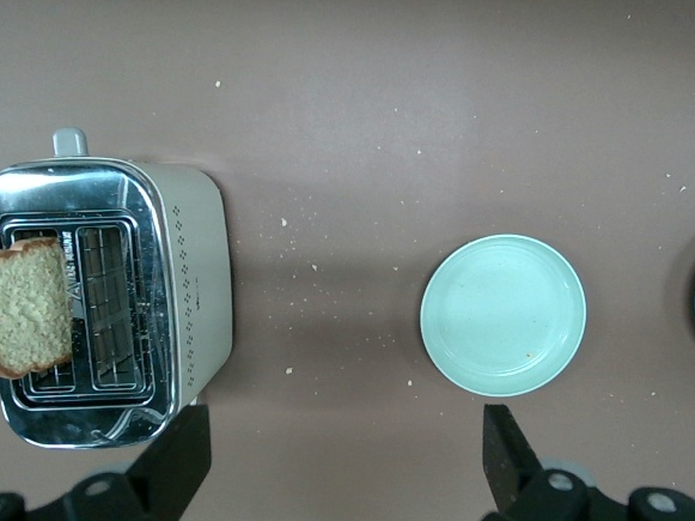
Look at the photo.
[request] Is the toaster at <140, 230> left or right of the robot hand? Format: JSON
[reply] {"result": "left"}
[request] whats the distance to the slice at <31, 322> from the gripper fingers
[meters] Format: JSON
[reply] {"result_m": 0.334}
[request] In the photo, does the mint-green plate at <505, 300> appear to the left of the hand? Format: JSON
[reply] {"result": false}
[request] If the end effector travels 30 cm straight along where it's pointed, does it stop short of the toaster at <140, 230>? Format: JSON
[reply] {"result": false}
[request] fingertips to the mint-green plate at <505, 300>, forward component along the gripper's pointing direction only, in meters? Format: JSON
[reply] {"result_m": 0.399}
